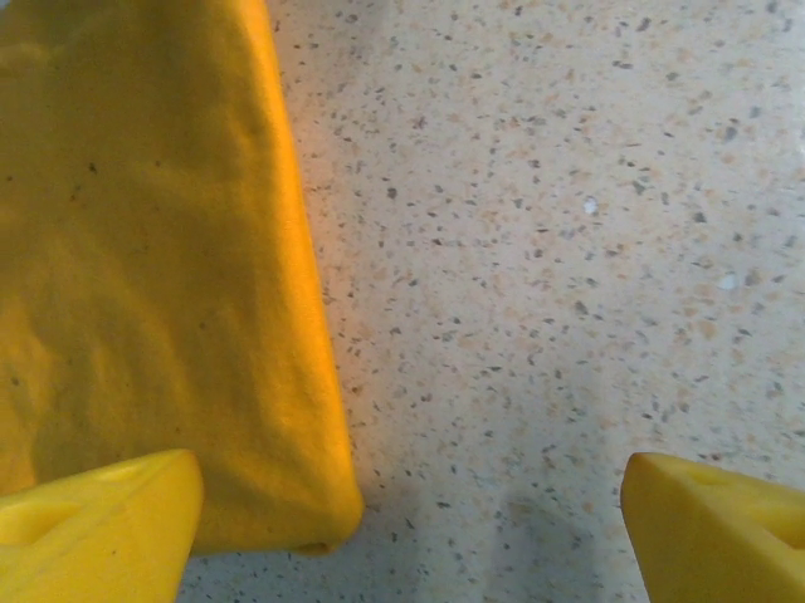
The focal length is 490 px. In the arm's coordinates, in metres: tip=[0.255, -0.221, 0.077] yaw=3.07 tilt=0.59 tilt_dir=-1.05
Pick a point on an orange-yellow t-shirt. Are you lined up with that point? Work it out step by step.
Orange-yellow t-shirt: pixel (138, 251)
Spot straight below the gripper: (481, 412)
Error right in the picture: about -0.135 m
Error up in the picture: about 0.054 m
Picture right, in the arm's axes = (cos(yaw), sin(yaw)) = (cos(3.07), sin(3.07)) = (-0.997, 0.072)
Picture up, in the arm's axes = (-sin(yaw), cos(yaw)) = (-0.072, -0.997)
Move = error right * picture right + error up * picture up = -0.135 * (-0.997, 0.072) + 0.054 * (-0.072, -0.997) = (0.131, -0.064) m
Target = tip + move = (0.255, -0.221) + (0.131, -0.064) = (0.386, -0.285) m
Distance to move = sqrt(0.131^2 + (-0.064)^2) = 0.146 m
Lined up (within 0.02 m)? 0.146 >= 0.02, so no
